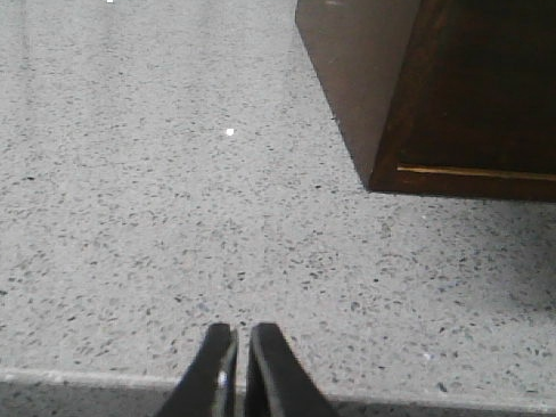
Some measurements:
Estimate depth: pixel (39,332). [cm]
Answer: Approx. 17.1 centimeters.
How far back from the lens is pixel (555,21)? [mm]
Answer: Approx. 222 millimeters.
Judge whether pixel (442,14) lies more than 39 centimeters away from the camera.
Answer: No.
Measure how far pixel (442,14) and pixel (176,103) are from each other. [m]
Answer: Approx. 0.152 meters.
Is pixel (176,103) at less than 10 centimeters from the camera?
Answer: No.
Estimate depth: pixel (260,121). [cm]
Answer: Approx. 30.7 centimeters.
